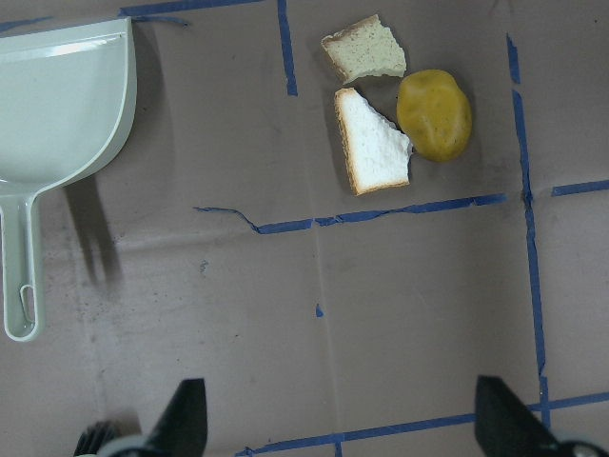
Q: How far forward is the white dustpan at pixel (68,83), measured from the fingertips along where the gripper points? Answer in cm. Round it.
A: 31 cm
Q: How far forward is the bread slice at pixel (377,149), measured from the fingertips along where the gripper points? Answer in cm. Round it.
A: 31 cm
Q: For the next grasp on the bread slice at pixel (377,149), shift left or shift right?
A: right
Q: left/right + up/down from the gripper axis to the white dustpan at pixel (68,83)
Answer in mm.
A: left 254 mm / up 172 mm
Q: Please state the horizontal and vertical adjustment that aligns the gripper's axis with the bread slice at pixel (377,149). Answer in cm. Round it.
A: right 6 cm / up 10 cm
